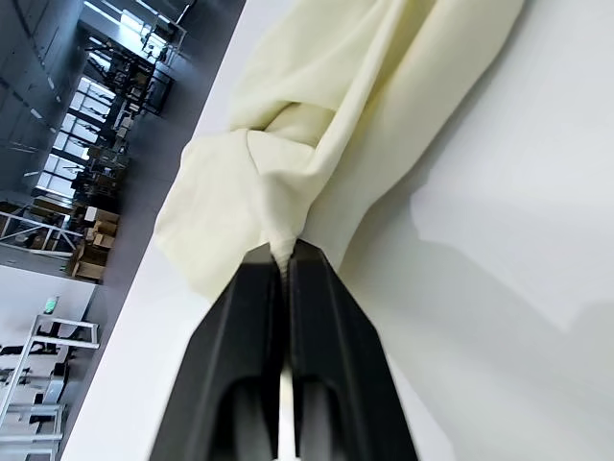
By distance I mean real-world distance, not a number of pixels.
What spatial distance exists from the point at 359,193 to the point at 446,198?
0.03 meters

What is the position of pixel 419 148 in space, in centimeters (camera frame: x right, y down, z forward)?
(4.0, -3.3, 10.2)

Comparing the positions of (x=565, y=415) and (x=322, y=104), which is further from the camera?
(x=322, y=104)

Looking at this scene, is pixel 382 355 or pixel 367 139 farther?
pixel 367 139

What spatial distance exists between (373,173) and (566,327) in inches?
2.67

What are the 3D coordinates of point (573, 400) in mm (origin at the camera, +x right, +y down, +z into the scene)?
(62, 36, 66)

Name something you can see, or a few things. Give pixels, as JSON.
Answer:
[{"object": "cloth", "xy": [288, 155]}]

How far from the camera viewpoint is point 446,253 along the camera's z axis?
95 mm

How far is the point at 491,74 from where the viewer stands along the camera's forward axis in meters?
0.10

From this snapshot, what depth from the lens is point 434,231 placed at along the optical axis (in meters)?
0.10

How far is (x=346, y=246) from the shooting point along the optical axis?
0.344 feet

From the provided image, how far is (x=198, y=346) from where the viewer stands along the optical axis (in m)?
0.06

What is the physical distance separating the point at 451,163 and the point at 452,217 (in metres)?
0.02

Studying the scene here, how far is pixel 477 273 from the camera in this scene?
87 mm

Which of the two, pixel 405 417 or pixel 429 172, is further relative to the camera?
pixel 429 172

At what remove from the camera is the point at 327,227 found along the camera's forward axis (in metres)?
0.10

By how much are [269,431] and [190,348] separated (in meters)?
0.03

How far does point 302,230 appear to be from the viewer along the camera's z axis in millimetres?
93
